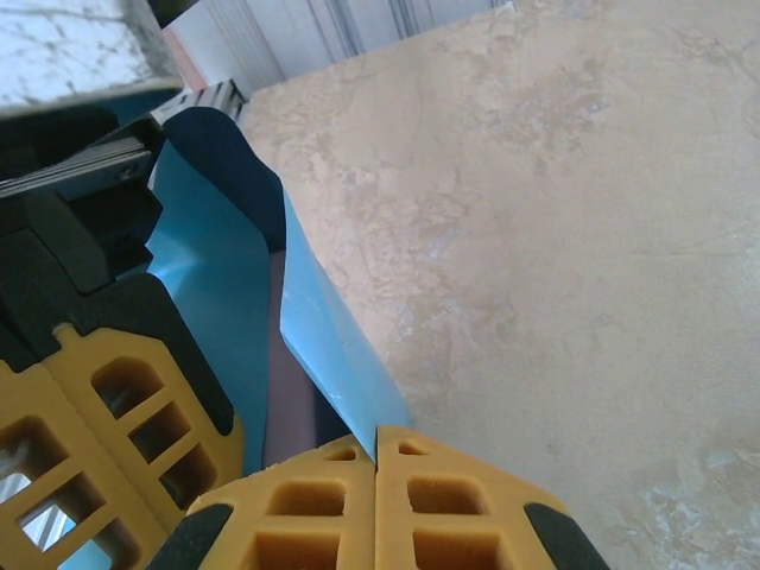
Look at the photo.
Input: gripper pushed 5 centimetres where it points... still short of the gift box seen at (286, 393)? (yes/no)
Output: No.
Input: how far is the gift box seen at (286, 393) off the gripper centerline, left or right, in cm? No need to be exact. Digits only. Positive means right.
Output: -3
